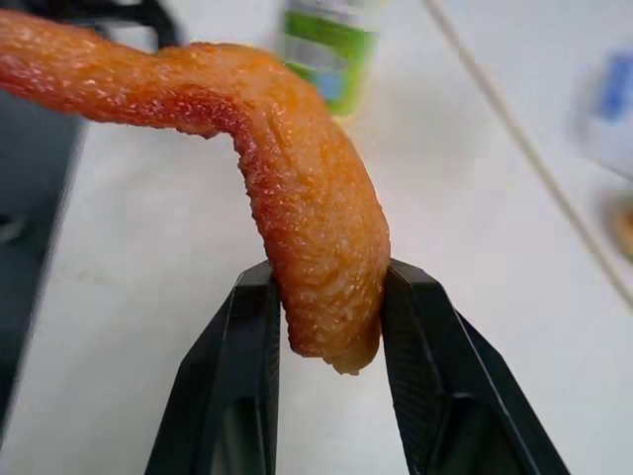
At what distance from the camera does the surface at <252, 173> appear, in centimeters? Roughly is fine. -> 8
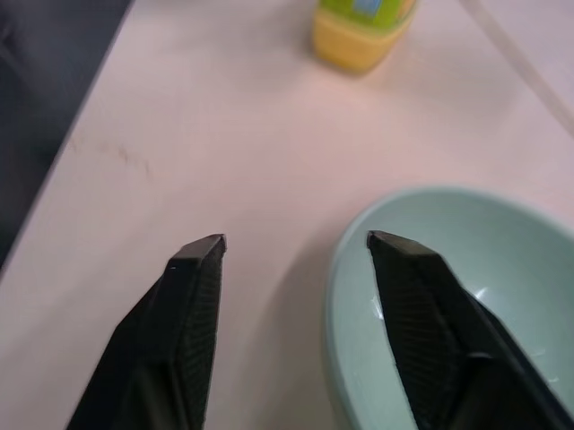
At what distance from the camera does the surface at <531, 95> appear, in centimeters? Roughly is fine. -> 31
